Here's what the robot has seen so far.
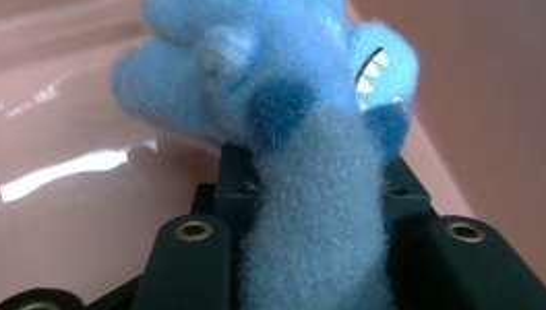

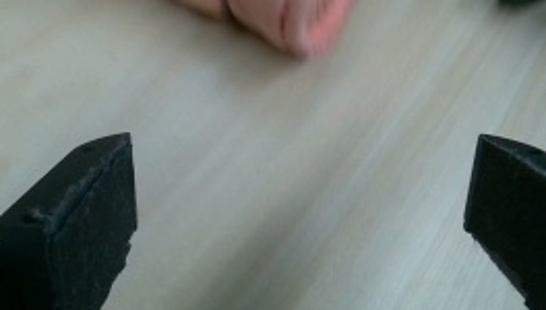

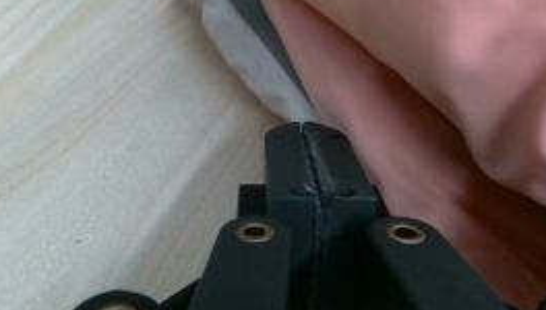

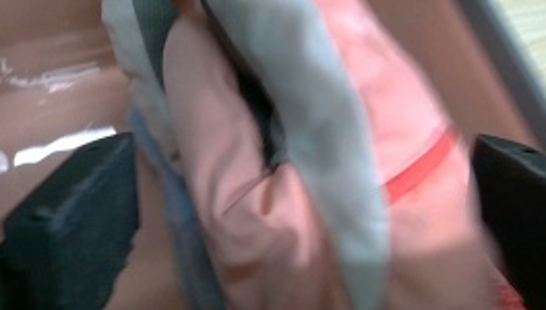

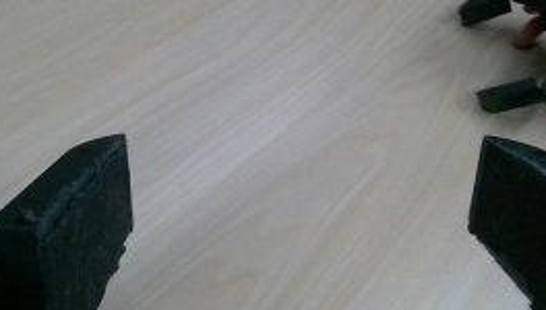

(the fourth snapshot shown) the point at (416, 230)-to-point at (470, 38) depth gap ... 9.7 cm
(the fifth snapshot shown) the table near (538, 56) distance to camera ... 40.1 cm
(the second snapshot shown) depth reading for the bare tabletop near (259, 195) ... 15.8 cm
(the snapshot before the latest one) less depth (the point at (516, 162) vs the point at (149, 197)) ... the point at (516, 162)
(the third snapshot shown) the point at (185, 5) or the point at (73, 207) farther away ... the point at (185, 5)
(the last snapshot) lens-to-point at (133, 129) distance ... 28.4 cm
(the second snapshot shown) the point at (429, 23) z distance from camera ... 19.8 cm
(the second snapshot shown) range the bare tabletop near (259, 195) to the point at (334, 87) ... 5.4 cm
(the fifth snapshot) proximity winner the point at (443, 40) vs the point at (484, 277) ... the point at (484, 277)
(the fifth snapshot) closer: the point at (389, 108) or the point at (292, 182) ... the point at (292, 182)
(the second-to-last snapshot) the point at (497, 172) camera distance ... 8.8 cm
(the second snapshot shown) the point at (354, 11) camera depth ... 19.4 cm
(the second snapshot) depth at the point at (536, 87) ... 19.3 cm
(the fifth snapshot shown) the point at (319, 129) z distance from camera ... 31.4 cm
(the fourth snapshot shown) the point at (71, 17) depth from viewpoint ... 18.4 cm
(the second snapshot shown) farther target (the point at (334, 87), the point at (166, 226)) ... the point at (334, 87)
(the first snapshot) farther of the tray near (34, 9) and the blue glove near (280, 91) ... the tray
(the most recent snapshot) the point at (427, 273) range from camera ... 27.7 cm
